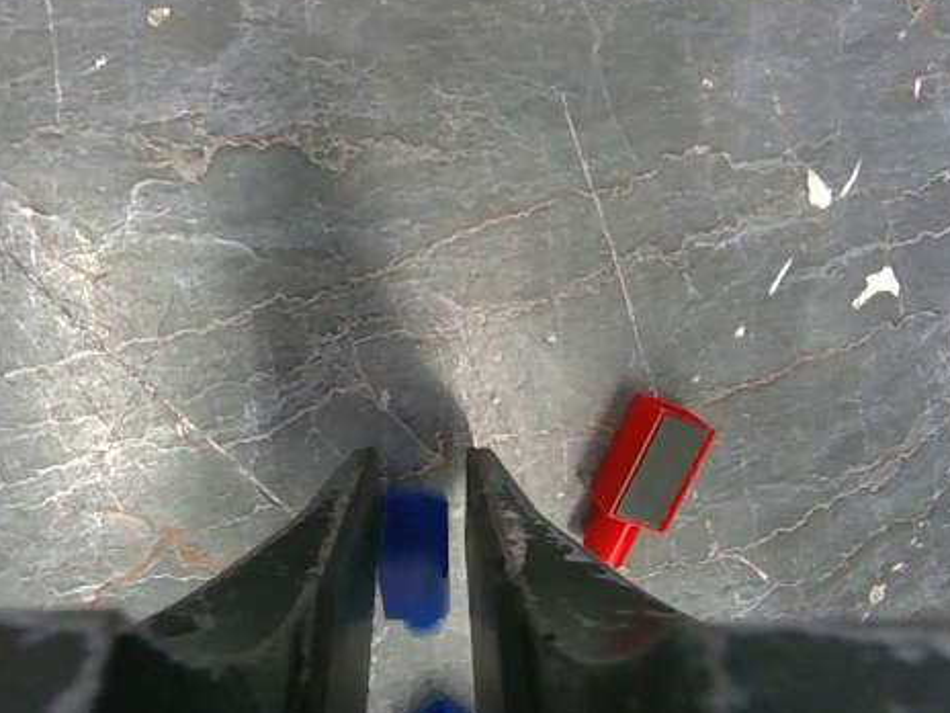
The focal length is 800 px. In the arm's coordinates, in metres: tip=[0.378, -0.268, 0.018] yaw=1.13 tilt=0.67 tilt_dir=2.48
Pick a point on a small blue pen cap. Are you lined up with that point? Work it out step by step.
Small blue pen cap: pixel (412, 568)
Going straight down, the gripper lands at: (416, 460)
Gap right in the picture ≈ -0.003 m
Gap up in the picture ≈ -0.014 m
Picture right, in the arm's axes = (cos(yaw), sin(yaw)) = (cos(1.13), sin(1.13)) = (0.427, 0.904)
Picture up, in the arm's axes = (-sin(yaw), cos(yaw)) = (-0.904, 0.427)
Move = gap right × picture right + gap up × picture up = -0.003 × (0.427, 0.904) + (-0.014) × (-0.904, 0.427) = (0.011, -0.009) m
Goal = tip + move = (0.378, -0.268) + (0.011, -0.009) = (0.389, -0.277) m
Distance to move = √(0.011² + (-0.009)²) = 0.014 m
Lined up (within 0.02 m)? 0.014 < 0.02, so yes
